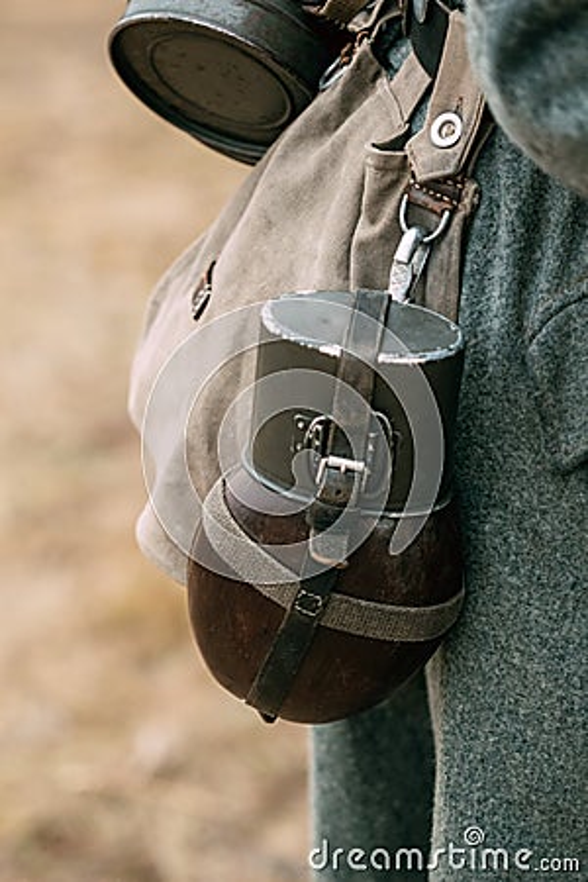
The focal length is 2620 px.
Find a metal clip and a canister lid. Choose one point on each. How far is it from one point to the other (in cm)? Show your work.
Metal clip: pixel (412, 253), depth ≈ 134.1 cm
Canister lid: pixel (334, 320), depth ≈ 131.0 cm
Gap across the image ≈ 5.4 cm
Depth gap = 134.1 − 131.0 = 3.1 cm
Distance = √(gap across the image² + depth gap²) = √(5.4² + 3.1²) = 6.2 cm
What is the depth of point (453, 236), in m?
1.338
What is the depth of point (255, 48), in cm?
145.2
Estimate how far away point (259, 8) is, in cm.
145.5
